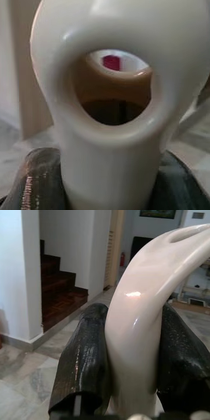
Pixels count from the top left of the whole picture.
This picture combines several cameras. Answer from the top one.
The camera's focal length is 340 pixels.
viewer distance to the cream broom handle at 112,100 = 7.3 cm
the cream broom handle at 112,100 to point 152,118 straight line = 1.4 cm
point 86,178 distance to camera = 6.7 cm
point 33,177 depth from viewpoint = 7.3 cm
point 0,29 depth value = 116.9 cm
